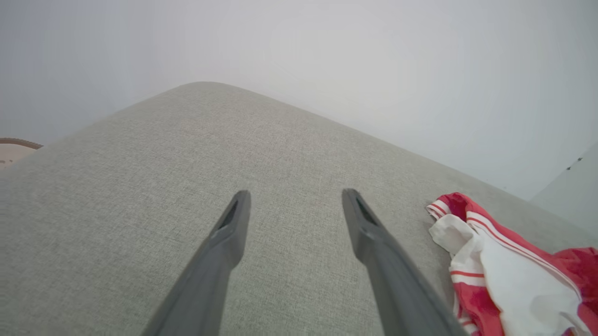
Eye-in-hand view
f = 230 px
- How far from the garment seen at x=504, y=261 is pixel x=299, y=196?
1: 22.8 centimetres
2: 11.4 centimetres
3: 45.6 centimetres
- 1: 22.8 centimetres
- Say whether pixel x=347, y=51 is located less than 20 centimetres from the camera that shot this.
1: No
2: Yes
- 1: No
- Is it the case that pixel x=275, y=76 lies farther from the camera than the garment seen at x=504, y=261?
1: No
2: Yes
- 2: Yes
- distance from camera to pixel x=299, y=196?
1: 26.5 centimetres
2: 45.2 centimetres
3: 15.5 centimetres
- 1: 26.5 centimetres
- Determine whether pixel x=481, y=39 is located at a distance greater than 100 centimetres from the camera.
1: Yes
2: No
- 2: No
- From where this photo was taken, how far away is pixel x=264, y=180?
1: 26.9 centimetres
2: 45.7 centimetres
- 1: 26.9 centimetres
